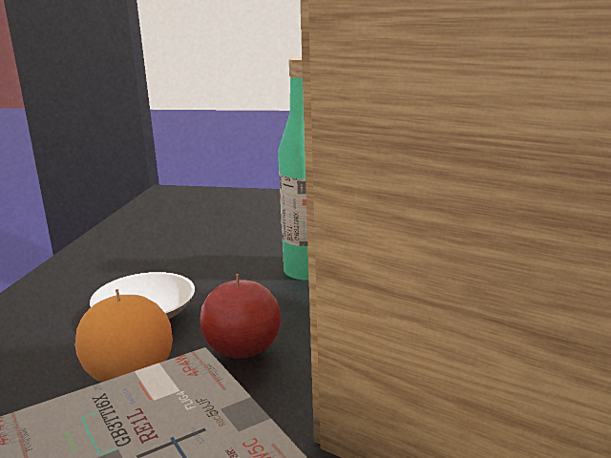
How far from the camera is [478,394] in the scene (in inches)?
13.54

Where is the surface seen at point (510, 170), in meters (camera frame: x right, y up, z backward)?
(0.096, 0.028, -0.294)

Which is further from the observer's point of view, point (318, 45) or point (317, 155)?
point (317, 155)

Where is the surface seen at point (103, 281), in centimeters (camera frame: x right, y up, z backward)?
(-22.5, -5.8, -69.1)

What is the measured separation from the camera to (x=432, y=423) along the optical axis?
36.8 cm

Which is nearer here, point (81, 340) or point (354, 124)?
point (354, 124)

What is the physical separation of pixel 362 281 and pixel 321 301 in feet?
0.12

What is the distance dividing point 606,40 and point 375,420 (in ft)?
0.83

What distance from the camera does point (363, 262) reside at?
36.0cm

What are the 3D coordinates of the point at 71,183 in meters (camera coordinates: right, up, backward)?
(-0.680, 0.132, -1.803)

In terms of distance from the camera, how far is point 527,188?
29.2 cm

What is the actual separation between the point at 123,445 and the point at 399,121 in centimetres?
23.4

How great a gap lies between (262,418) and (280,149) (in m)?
0.34

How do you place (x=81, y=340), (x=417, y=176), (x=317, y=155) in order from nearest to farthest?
(x=417, y=176), (x=317, y=155), (x=81, y=340)

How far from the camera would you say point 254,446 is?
13.63 inches

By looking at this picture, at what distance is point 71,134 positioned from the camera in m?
1.74

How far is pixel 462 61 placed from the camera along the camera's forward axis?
0.951 feet

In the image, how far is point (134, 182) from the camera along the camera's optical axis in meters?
1.76

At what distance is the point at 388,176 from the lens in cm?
33.2

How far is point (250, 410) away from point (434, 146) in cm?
19.1

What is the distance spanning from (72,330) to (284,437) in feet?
1.05

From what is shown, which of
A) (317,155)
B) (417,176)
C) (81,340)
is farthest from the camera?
(81,340)
